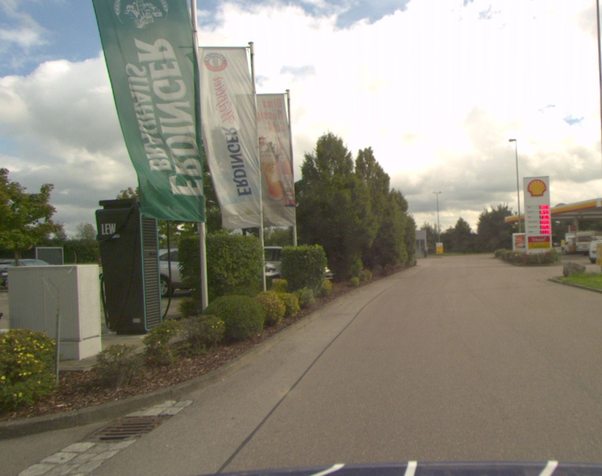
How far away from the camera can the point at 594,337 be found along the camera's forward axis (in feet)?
20.3

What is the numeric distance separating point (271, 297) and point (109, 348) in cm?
373

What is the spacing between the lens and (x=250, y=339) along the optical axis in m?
7.12

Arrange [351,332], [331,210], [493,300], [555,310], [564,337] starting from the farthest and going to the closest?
[331,210] → [493,300] → [555,310] → [351,332] → [564,337]

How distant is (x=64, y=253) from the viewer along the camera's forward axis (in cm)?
4503

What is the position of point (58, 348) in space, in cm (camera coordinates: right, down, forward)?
(-307, 149, 658)

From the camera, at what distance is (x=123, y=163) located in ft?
25.0

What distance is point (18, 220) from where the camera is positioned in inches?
910

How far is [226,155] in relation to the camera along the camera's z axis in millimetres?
10672

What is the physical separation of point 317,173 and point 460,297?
7.36 m

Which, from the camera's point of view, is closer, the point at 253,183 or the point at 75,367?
the point at 75,367

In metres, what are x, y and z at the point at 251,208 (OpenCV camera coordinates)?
(-1.04, -0.70, 10.79)

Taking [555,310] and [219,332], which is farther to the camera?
[555,310]

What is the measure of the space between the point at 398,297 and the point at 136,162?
8922 mm

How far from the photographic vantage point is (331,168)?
16.2m

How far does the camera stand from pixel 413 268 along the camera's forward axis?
2986 cm

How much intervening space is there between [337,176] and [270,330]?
418 inches

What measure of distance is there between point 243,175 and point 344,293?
6050mm

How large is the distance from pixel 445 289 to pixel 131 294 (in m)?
10.9

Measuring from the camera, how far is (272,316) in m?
8.06

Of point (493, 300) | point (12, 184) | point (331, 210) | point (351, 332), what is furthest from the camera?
point (12, 184)

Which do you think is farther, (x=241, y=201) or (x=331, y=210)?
(x=331, y=210)

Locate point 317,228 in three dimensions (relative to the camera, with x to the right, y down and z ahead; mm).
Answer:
(752, -348, 15931)
